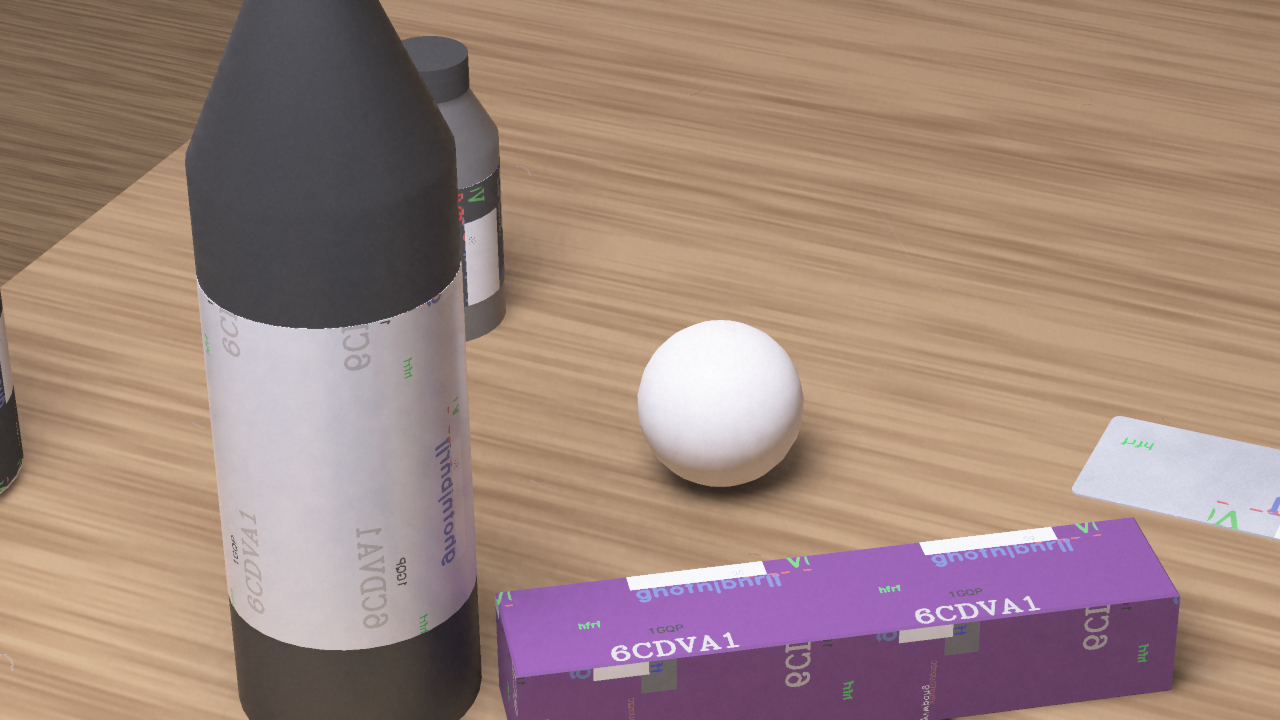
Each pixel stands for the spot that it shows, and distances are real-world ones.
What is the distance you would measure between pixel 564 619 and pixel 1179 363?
11.96 inches

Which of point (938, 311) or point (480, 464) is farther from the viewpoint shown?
point (938, 311)

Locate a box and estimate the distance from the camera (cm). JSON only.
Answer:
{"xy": [852, 633], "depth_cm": 90.2}

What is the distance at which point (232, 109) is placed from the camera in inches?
32.39

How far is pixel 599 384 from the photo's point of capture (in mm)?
1097

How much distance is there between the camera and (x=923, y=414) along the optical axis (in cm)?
107.7

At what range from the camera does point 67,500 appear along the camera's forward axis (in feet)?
3.399

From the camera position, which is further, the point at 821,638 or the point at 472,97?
the point at 472,97

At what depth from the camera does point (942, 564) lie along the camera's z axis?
932 millimetres

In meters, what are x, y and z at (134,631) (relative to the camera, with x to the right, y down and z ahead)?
(-0.162, 0.087, 0.970)

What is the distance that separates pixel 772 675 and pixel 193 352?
314 millimetres

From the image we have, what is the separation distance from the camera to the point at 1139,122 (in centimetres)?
127.3

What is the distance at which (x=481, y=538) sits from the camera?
101.3 cm

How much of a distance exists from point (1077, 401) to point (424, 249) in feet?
1.079

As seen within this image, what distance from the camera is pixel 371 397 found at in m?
0.851

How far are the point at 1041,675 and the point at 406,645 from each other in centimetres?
19.4

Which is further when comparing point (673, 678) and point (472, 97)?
point (472, 97)

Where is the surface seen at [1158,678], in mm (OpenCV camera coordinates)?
(160, 98, 932)
